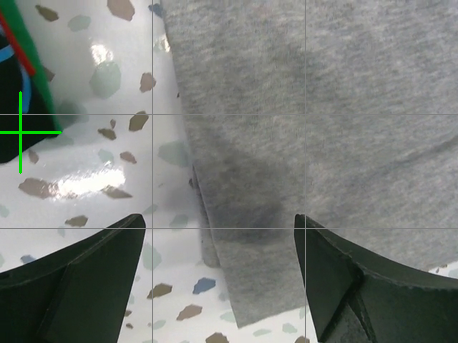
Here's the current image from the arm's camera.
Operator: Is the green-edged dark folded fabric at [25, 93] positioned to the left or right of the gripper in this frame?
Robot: left
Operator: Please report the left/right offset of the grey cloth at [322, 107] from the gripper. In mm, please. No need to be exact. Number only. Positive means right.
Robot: 58
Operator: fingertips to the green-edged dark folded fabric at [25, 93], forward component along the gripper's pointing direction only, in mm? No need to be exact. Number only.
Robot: 12
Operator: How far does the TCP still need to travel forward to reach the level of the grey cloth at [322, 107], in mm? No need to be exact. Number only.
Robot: 51
